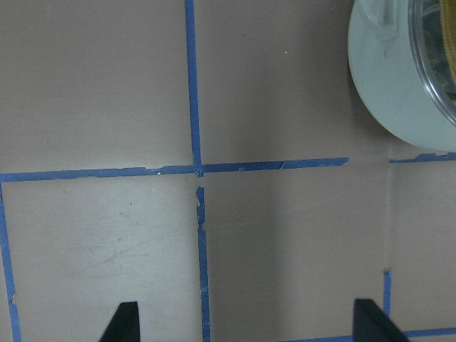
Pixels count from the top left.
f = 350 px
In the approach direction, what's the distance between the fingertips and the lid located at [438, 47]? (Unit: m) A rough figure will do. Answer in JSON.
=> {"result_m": 0.14}
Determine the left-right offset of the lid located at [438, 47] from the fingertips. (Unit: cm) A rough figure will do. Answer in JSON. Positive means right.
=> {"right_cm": 17}
